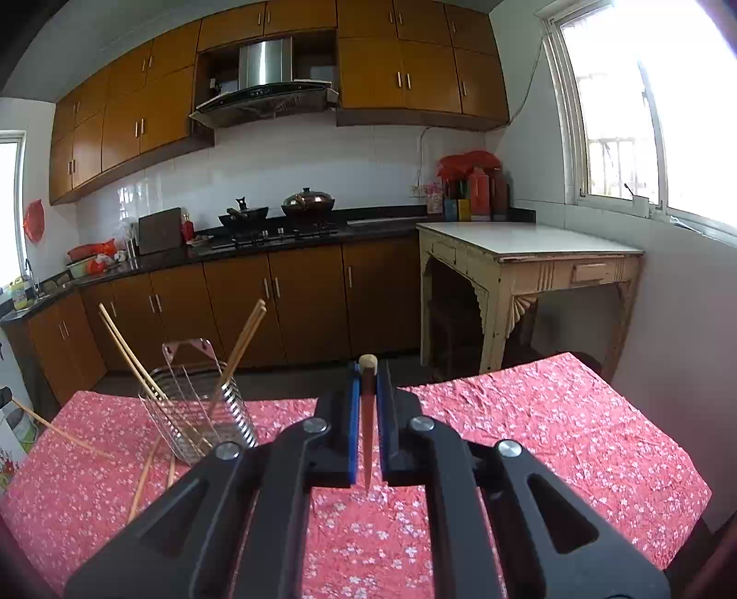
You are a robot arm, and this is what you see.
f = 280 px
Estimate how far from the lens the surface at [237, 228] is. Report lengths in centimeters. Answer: approximately 146.8cm
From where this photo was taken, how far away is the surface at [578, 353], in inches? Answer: approximately 44.7in
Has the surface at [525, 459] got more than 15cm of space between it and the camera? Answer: no
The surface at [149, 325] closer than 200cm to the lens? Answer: yes
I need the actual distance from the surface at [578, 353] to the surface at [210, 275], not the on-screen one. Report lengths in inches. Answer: approximately 76.7in
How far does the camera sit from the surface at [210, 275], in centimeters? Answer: approximately 131.2cm
